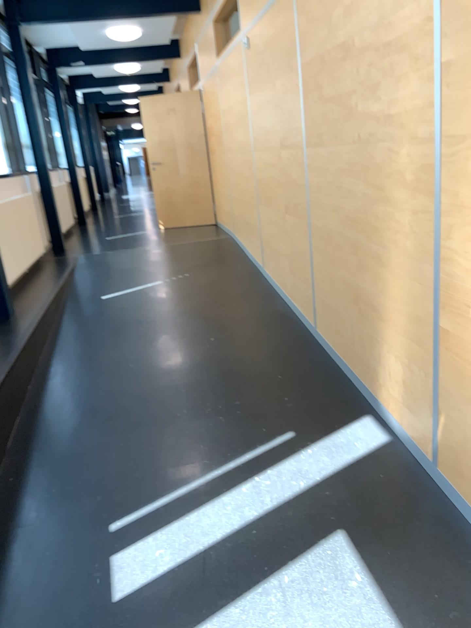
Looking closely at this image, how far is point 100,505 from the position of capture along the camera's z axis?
240 centimetres

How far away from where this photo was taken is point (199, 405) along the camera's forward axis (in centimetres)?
313

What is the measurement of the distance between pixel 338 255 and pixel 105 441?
1705mm

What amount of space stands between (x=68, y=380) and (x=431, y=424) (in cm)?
236

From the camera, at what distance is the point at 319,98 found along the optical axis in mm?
3080

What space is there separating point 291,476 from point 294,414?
515mm

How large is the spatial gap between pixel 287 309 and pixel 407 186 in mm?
2342

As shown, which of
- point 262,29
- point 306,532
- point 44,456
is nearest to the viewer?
point 306,532

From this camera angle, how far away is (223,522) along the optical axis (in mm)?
2236

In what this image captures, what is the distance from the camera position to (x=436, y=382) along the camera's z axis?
2.19m

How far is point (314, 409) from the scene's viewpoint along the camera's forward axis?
2982 millimetres

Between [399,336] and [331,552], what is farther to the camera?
[399,336]

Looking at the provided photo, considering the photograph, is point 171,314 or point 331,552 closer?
point 331,552

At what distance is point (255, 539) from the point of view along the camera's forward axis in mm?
2125

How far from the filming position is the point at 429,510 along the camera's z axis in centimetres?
218

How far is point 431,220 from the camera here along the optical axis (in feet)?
6.75

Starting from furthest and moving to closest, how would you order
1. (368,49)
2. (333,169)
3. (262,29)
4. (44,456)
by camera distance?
(262,29)
(333,169)
(44,456)
(368,49)

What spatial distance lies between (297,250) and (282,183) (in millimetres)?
574

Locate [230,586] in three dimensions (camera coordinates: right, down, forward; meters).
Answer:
(-0.01, 1.03, 1.93)

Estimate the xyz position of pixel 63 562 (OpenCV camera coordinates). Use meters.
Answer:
(-0.69, 1.02, 2.12)

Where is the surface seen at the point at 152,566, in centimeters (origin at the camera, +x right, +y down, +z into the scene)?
(-32, 101, 206)

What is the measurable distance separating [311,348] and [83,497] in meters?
1.88

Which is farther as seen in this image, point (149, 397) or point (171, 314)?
point (171, 314)
